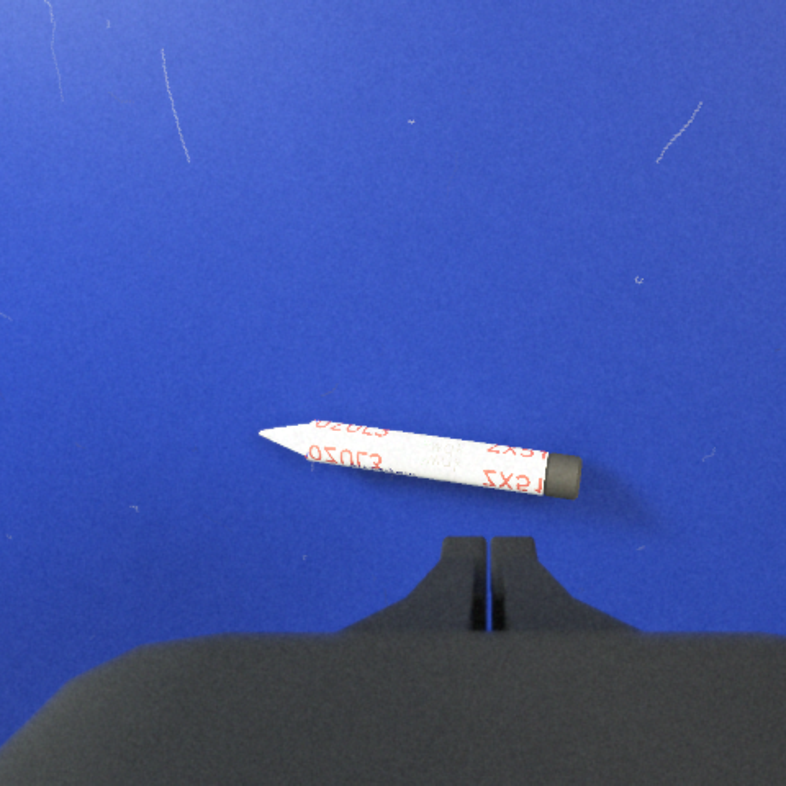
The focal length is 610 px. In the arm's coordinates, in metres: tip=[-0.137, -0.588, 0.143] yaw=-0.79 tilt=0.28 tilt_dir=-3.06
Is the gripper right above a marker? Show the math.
Marker: at (434, 457)
Going straight down, the gripper lands at: (539, 385)
Offset right in the picture ≈ -0.030 m
Offset up in the picture ≈ -0.020 m
Picture right, in the arm's axes = (cos(yaw), sin(yaw)) = (cos(-0.79), sin(-0.79)) = (0.704, -0.710)
Picture up, in the arm's axes = (-sin(yaw), cos(yaw)) = (0.710, 0.704)
Move = offset right × picture right + offset up × picture up = -0.030 × (0.704, -0.710) + (-0.020) × (0.710, 0.704) = (-0.035, 0.007) m
Target = tip + move = (-0.137, -0.588) + (-0.035, 0.007) = (-0.172, -0.581) m
Length of the move = √((-0.035)² + 0.007²) = 0.036 m
Lined up (within 0.02 m)? 0.036 ≥ 0.02, so no
